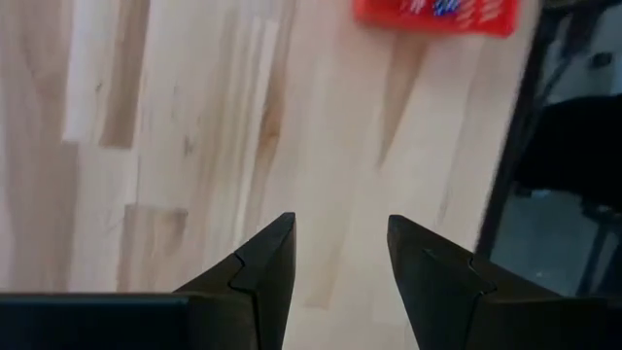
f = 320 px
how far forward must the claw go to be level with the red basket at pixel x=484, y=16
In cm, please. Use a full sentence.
The approach depth from the fingertips to the red basket at pixel x=484, y=16 is about 16.6 centimeters.
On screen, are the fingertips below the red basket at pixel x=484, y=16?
Yes.
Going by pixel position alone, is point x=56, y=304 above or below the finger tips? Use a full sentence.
Point x=56, y=304 appears below the finger tips in the picture.
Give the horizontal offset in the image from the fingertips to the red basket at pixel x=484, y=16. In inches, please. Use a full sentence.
The TCP must translate sideways to align with the red basket at pixel x=484, y=16, by 4.7 inches to the right.
